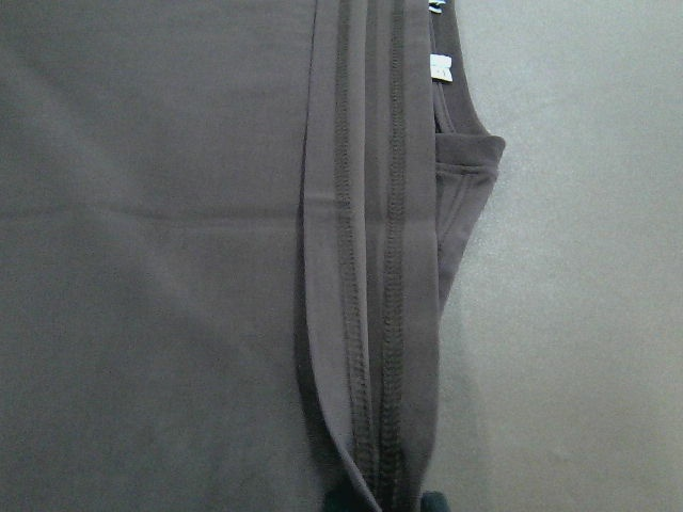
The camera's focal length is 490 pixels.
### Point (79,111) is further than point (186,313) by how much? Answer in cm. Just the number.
5.0

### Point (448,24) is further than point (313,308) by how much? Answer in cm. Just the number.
9.4

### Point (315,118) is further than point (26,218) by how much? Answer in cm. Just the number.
3.5

